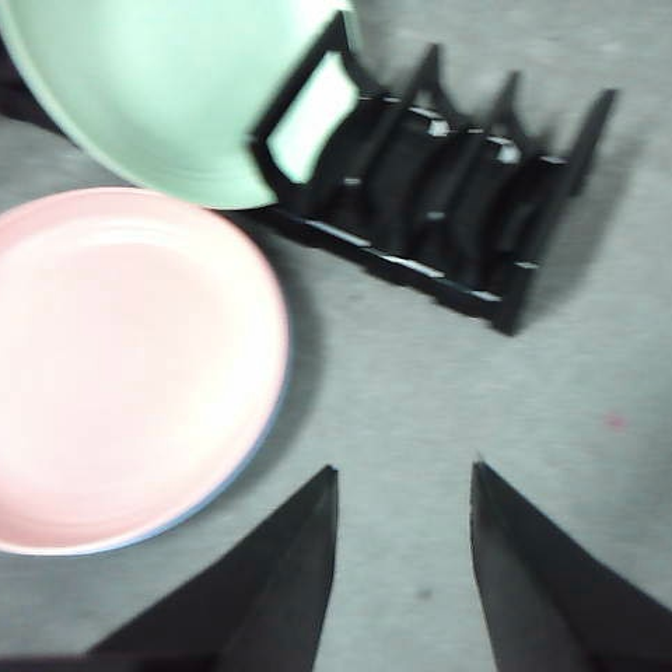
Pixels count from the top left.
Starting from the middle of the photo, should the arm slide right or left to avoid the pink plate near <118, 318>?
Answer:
Right.
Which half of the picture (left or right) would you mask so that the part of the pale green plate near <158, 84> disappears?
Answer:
Left.
